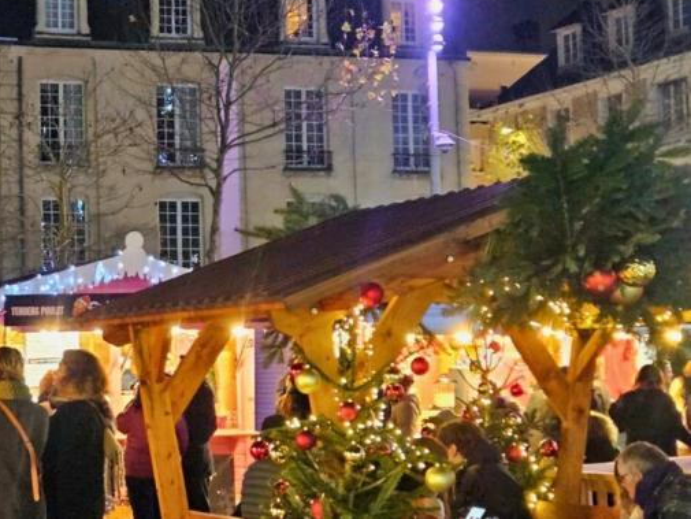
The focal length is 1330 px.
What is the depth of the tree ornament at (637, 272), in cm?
686.7
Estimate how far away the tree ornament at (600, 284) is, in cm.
687.9
